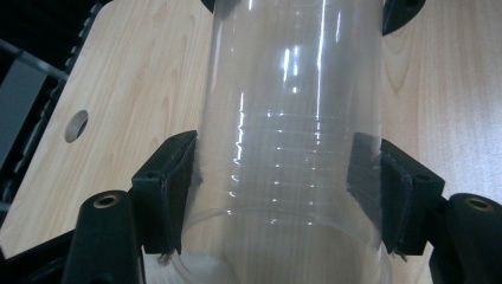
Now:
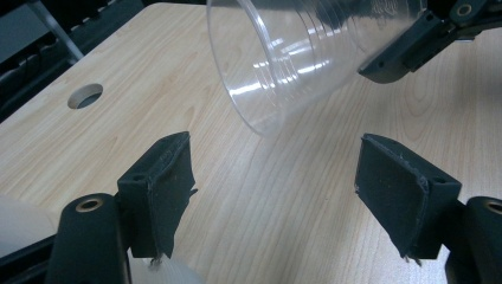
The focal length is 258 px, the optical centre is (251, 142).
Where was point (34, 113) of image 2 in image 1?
[44, 158]
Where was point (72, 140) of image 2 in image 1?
[79, 171]
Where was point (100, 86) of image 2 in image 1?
[85, 112]
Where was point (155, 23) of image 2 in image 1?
[110, 26]
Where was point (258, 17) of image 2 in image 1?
moved
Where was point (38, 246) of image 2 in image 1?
on the gripper
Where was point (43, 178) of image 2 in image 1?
[68, 213]
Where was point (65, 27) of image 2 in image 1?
[59, 65]
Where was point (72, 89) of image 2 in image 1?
[64, 124]
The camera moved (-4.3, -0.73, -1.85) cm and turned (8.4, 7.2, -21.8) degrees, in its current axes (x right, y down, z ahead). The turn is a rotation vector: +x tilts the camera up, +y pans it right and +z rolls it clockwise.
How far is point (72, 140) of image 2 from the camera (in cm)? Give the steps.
Match in image 1: (79, 171)
Lens distortion: small
Without the rotation = (79, 171) rotated by (-8.4, -7.2, 21.8) degrees = (21, 133)
Parallax in x = 21 − 72 = -51 px
Pixels from centre = 21 − 251 = -230 px
Depth = (focal length × move right − pixels from centre × move ahead) ÷ parallax = (258 × (-4.3) − (-230) × (-1.85)) ÷ (-51) = (-1109.4 − 425.5) ÷ (-51) = -1534.9 ÷ (-51) = 30.1 cm
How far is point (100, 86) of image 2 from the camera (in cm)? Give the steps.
Match in image 1: (85, 112)
Lens distortion: small
Without the rotation = (85, 112) rotated by (-8.4, -7.2, 21.8) degrees = (59, 79)
Parallax in x = 59 − 100 = -41 px
Pixels from centre = 59 − 251 = -192 px
Depth = (focal length × move right − pixels from centre × move ahead) ÷ parallax = (258 × (-4.3) − (-192) × (-1.85)) ÷ (-41) = (-1109.4 − 355.2) ÷ (-41) = -1464.6 ÷ (-41) = 35.7 cm
